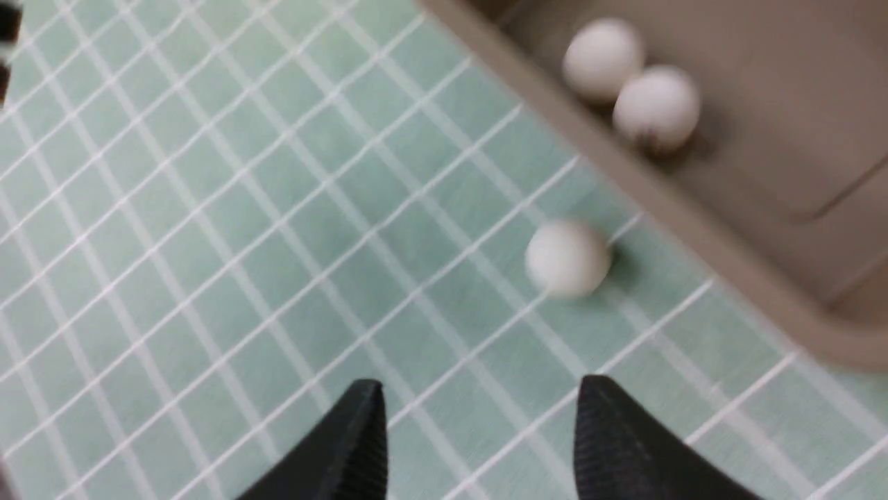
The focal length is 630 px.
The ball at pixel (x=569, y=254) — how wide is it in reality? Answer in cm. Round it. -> 4 cm
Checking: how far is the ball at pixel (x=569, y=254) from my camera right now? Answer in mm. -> 309 mm
